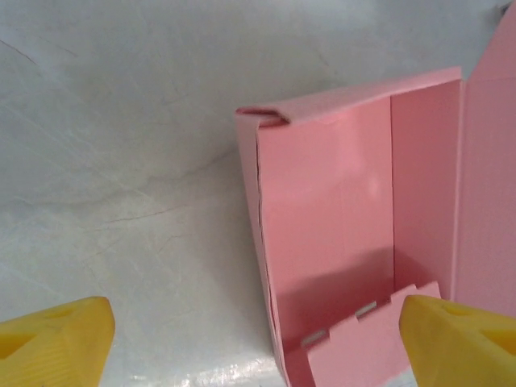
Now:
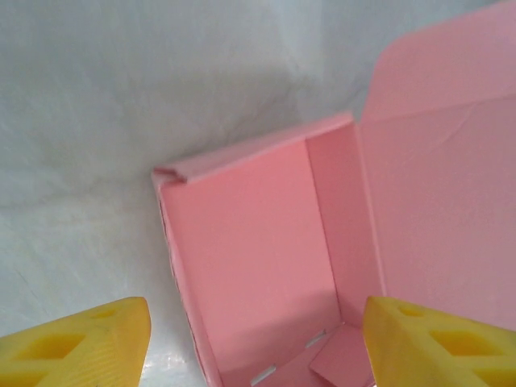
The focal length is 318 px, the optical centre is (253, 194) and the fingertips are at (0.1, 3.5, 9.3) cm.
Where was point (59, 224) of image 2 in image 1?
[119, 221]
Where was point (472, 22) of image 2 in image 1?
out of view
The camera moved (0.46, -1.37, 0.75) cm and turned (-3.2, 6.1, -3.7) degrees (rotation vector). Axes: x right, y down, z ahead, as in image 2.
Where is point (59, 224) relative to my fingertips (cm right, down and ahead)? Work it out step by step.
Match in image 1: (119, 221)
Lens distortion: small
Without the rotation = (119, 221) rotated by (3.2, -6.1, 3.7) degrees = (77, 194)
Disparity in y = 194 - 224 = -30 px
Pixels from centre = 194 - 194 = 0 px
Depth = (focal length * move down - pixels from centre * move ahead) / disparity = (318 * (-1.37) - 0 * 0.75) / (-30) = (-435.66 - 0) / (-30) = -435.66 / (-30) = 14.5 cm
Right of the camera ~ -9.0 cm
Down from the camera ~ 1.4 cm
Offset = (right, down, depth) - fingertips = (-9.0, 1.4, 14.5) - (0.1, 3.5, 9.3) = (-9.1, -2.1, 5.2) cm
Between the fingers? no
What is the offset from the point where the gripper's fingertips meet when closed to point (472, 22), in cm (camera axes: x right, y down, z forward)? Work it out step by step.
Match in image 1: out of view, so can't triangulate
Estimated depth ~ 12.7 cm
Right of the camera ~ 8.9 cm
Down from the camera ~ -7.0 cm
Offset = (right, down, depth) - fingertips = (8.9, -7.0, 12.7) - (0.1, 3.5, 9.3) = (8.8, -10.5, 3.4) cm
Between the fingers? no
